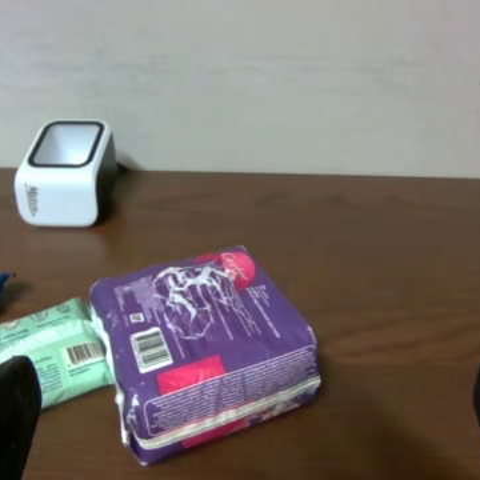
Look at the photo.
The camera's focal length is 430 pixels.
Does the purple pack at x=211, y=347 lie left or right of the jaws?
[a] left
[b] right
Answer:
a
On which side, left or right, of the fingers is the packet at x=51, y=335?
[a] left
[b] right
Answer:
a
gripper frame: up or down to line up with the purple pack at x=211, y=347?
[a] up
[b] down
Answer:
b
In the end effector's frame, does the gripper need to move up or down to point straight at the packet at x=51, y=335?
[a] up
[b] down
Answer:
b
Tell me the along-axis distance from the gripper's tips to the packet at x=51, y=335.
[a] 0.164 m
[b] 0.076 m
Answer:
a
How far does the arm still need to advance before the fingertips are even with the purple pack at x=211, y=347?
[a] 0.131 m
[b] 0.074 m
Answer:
a
